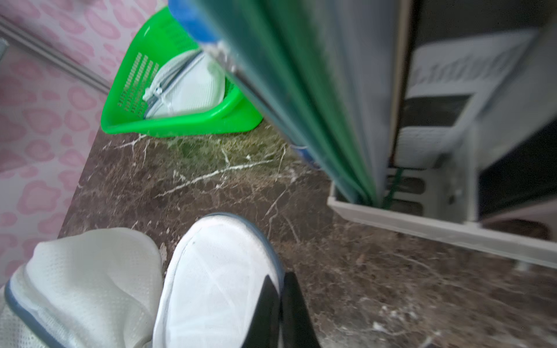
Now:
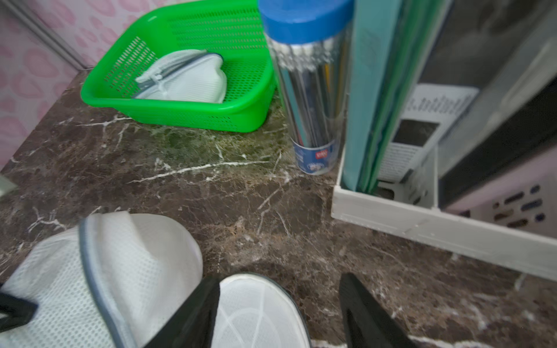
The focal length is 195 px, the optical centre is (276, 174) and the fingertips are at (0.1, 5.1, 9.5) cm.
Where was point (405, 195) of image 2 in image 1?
[441, 186]
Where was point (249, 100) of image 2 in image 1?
[235, 97]
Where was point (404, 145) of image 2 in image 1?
[424, 127]
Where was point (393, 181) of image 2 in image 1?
[423, 167]
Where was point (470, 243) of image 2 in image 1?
[542, 258]
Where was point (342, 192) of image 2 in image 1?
[336, 205]
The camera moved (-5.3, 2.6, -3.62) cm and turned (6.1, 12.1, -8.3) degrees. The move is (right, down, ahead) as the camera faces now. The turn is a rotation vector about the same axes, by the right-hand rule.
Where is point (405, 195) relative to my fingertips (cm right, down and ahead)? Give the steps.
Same point in image 1: (441, 186)
Lens distortion: small
With the camera's turn undone = (441, 186) rotated by (-6.1, -12.1, 8.3) degrees = (378, 222)
Shift in x = 378 − 405 = -27 px
Pixels from centre = 378 − 276 = 102 px
Depth = (focal length × move right − pixels from centre × move ahead) / shift = (195 × (-5.3) − 102 × (-3.62)) / (-27) = (-1033.5 − (-369.24)) / (-27) = -664.26 / (-27) = 24.6 cm
Right of the camera ≈ 16.4 cm
Down from the camera ≈ 2.4 cm
Offset = (right, down, depth) − fingertips = (16.4, 2.4, 24.6) − (0.1, 5.1, 9.5) = (16.3, -2.7, 15.1) cm
Between the fingers? no
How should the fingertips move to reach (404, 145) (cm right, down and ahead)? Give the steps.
Same point in image 1: (424, 127)
Lens distortion: small
With the camera's turn undone = (424, 127) rotated by (-6.1, -12.1, 8.3) degrees = (369, 169)
Shift in x = 369 − 404 = -35 px
Pixels from centre = 369 − 276 = 93 px
Depth = (focal length × move right − pixels from centre × move ahead) / shift = (195 × (-5.3) − 93 × (-3.62)) / (-35) = (-1033.5 − (-336.66)) / (-35) = -696.84 / (-35) = 19.9 cm
Right of the camera ≈ 13.2 cm
Down from the camera ≈ -2.8 cm
Offset = (right, down, depth) − fingertips = (13.2, -2.8, 19.9) − (0.1, 5.1, 9.5) = (13.1, -7.9, 10.4) cm
Between the fingers? no
